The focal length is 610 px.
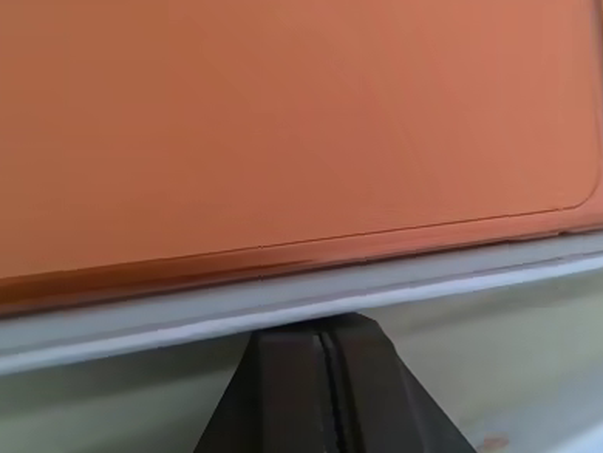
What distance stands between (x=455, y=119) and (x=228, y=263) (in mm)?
43

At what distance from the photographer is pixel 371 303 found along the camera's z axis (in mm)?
87

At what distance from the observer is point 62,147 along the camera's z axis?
70 mm

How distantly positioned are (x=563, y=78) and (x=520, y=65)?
0.010m

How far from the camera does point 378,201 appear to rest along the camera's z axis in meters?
0.088

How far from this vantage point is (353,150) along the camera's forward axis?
8.7 centimetres

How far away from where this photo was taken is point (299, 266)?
8.2 centimetres

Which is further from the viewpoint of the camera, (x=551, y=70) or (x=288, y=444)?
(x=551, y=70)

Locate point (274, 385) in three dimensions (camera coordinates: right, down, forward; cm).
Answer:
(-0.3, 1.8, 6.7)

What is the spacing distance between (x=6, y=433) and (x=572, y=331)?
12.0 cm

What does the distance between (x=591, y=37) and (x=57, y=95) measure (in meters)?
0.092

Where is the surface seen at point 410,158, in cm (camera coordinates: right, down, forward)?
(1.6, -1.0, 9.2)

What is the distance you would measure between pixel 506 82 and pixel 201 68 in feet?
0.171

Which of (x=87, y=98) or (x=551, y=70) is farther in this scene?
(x=551, y=70)

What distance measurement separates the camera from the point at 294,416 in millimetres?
64

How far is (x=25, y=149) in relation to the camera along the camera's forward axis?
6.8cm

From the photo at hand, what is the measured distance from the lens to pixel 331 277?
0.086m

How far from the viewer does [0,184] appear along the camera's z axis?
0.067m

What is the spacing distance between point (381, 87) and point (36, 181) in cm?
4.9

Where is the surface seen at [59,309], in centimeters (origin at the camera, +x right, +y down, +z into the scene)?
(-2.9, 1.0, 7.0)
